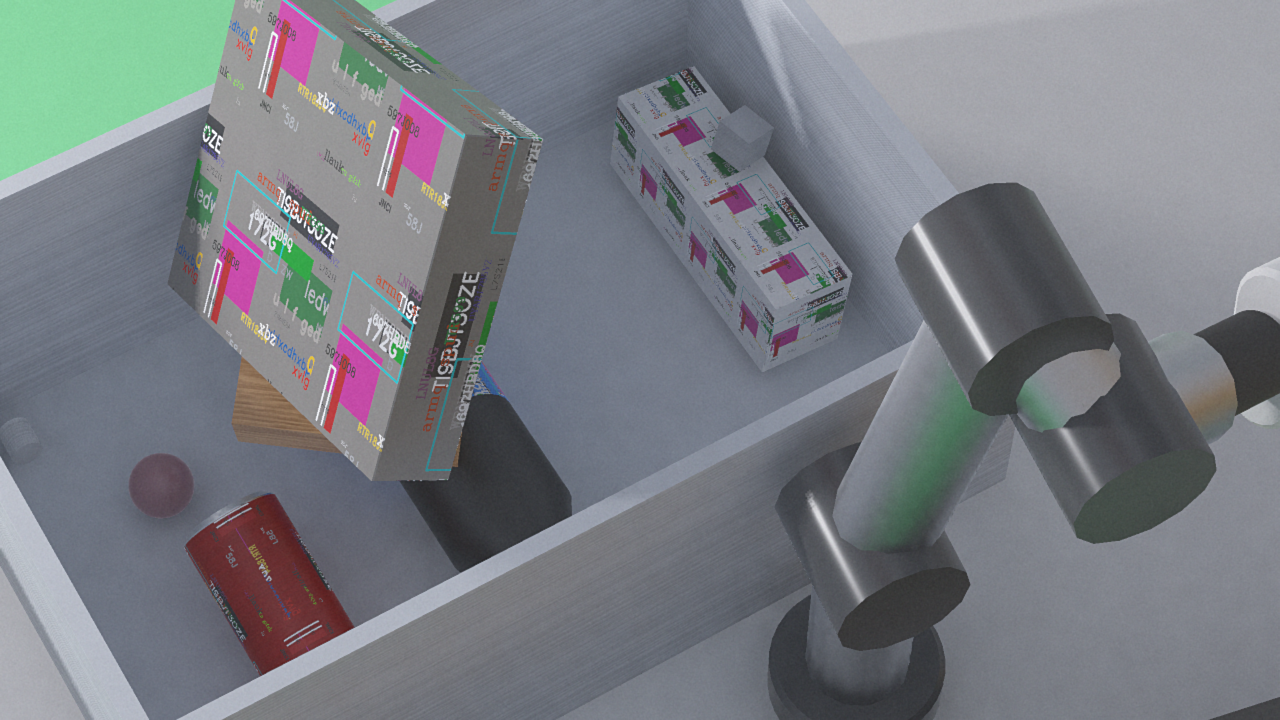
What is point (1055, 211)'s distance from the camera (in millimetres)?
2208

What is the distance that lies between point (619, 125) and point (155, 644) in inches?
18.89

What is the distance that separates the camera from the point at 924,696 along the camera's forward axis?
6.455 feet

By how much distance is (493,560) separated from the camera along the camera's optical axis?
1.81 m

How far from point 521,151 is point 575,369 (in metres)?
0.38

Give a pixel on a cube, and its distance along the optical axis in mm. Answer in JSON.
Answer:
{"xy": [742, 138], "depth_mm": 2108}

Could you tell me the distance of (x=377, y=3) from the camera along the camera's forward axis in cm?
346.6

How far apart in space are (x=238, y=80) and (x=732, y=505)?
402 millimetres

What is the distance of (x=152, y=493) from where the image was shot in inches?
80.37

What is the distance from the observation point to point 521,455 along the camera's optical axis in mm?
2004

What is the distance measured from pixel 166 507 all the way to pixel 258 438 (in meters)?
0.10

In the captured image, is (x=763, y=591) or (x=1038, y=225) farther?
(x=763, y=591)

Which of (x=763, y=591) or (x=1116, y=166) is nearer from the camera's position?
(x=763, y=591)

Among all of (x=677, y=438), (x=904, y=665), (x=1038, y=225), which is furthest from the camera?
(x=677, y=438)

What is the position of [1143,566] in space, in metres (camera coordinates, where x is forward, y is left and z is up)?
(2.057, -0.328, -0.135)

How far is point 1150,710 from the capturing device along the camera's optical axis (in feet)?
6.57

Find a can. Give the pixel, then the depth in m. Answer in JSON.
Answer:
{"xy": [265, 581], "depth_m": 1.954}

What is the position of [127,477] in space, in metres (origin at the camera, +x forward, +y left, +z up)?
(2.090, 0.340, -0.078)

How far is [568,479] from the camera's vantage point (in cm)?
208.9
